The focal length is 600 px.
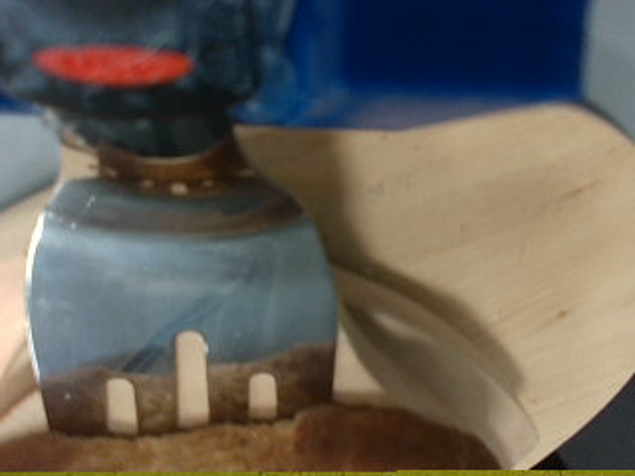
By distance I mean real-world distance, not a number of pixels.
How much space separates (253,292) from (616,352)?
10.4 centimetres

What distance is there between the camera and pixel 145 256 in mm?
78

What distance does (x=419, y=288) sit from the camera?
0.127 m

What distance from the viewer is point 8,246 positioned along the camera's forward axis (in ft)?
0.354

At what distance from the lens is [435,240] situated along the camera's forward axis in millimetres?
122

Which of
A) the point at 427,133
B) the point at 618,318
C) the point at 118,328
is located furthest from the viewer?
the point at 618,318

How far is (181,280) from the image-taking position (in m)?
0.079

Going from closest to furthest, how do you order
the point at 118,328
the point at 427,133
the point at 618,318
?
1. the point at 118,328
2. the point at 427,133
3. the point at 618,318

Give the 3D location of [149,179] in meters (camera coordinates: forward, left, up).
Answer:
(0.080, 0.023, 0.007)

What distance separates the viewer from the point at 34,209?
0.357 feet

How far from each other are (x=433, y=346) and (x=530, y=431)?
0.113 feet

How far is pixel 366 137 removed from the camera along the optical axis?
110mm

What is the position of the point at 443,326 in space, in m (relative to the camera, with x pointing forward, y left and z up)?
(0.122, -0.023, -0.018)

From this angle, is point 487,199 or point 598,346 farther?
point 598,346

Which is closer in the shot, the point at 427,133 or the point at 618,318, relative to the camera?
the point at 427,133

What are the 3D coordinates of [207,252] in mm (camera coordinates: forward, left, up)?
(79, 16, -2)

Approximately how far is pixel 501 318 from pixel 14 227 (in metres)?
0.099

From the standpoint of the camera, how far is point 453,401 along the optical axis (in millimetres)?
119

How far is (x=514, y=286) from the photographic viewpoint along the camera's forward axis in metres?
0.131

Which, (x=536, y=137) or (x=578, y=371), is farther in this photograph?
(x=578, y=371)

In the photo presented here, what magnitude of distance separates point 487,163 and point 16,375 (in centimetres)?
9.0
